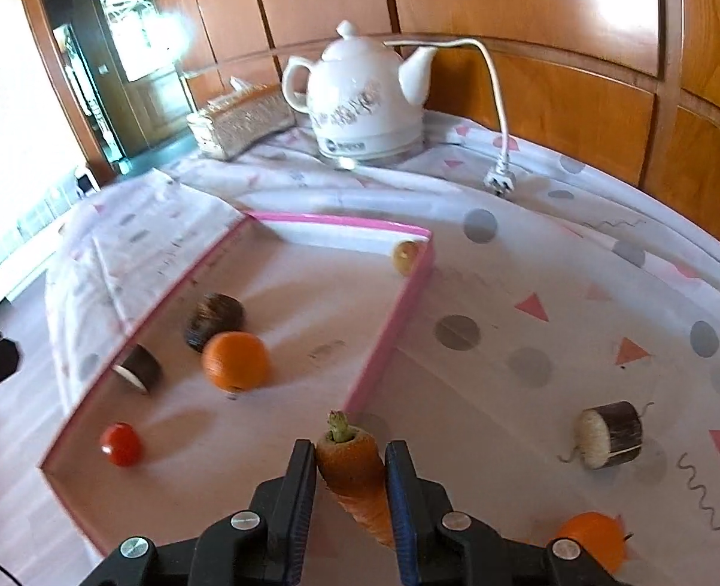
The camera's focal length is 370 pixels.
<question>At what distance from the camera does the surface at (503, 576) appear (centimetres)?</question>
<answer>Roughly 4.9 cm.</answer>
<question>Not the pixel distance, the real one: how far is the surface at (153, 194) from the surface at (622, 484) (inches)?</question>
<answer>28.6 in or so.</answer>
